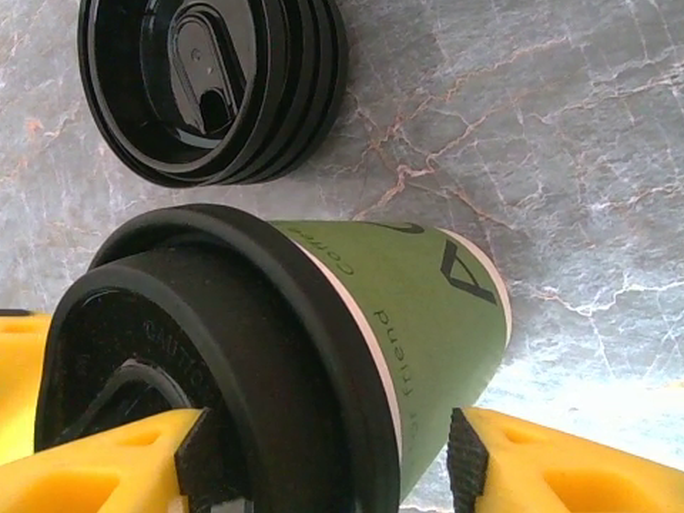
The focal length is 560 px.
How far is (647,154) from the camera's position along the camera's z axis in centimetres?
15.7

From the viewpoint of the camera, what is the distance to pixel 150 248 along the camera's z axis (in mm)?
119

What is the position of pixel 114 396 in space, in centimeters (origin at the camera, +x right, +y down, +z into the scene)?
(-4.6, 2.8, 11.2)

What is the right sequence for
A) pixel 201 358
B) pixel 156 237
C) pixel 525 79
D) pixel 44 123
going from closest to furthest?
pixel 201 358 → pixel 156 237 → pixel 525 79 → pixel 44 123

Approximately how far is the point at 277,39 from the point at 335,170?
0.227 feet

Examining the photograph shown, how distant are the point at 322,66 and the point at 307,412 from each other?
12.8 cm

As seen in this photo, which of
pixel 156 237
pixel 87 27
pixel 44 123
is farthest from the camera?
pixel 44 123

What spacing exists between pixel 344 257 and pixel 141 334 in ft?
0.137

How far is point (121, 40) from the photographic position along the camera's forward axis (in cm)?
19.9

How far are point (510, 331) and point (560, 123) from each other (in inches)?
2.70

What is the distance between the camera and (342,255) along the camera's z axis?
115mm

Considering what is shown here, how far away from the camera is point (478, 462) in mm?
80

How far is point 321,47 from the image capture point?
0.595ft

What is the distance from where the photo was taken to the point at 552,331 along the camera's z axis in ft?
0.590

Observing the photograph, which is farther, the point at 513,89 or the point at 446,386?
the point at 513,89

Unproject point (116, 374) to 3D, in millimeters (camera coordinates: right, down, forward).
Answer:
(-45, 23, 112)

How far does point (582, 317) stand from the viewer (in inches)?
6.85

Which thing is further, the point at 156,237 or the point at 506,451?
the point at 156,237

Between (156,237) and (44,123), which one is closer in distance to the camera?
(156,237)

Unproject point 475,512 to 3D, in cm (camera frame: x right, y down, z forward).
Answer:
(1.9, 3.7, 8.3)

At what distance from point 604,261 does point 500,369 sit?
0.050 m

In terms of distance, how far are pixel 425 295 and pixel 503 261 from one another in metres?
0.068

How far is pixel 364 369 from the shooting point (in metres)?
0.095
